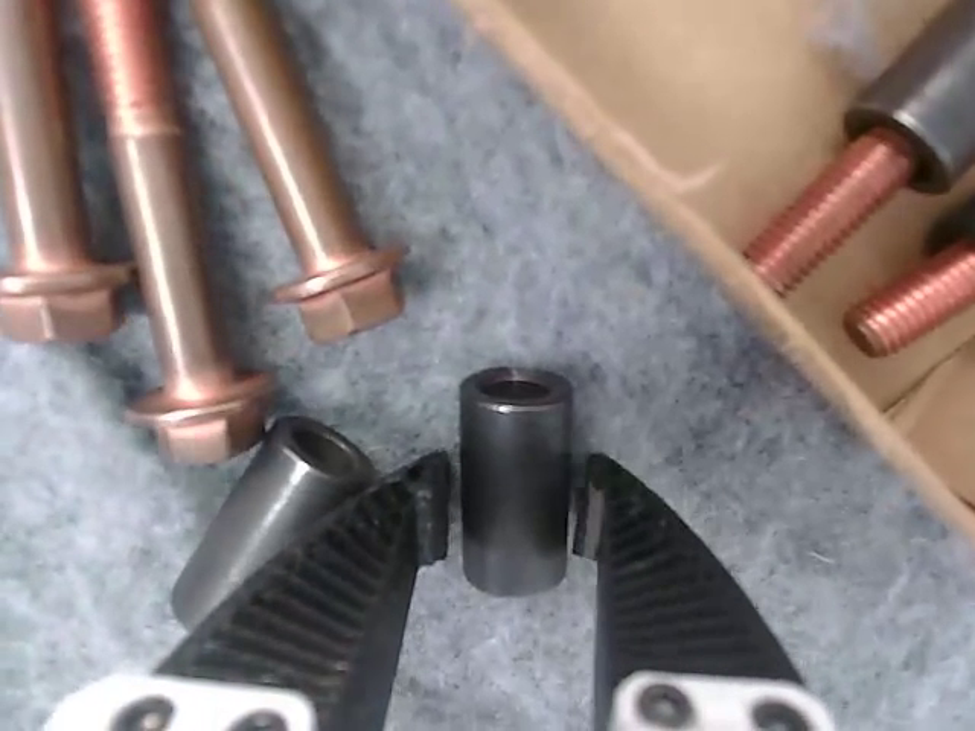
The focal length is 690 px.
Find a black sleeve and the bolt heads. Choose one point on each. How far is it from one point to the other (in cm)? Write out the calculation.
Black sleeve: pixel (515, 480), depth: about 10.9 cm
Bolt heads: pixel (198, 419), depth: about 10.4 cm
Offset in the image plane: about 4.9 cm
Depth offset = 10.9 - 10.4 = 0.5 cm
Straight-line distance = sqrt(offset in the image plane^2 + depth offset^2) = sqrt(4.9^2 + 0.5^2) = 4.9 cm
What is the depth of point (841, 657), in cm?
14.8
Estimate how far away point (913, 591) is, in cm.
14.5
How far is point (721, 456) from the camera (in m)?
0.13
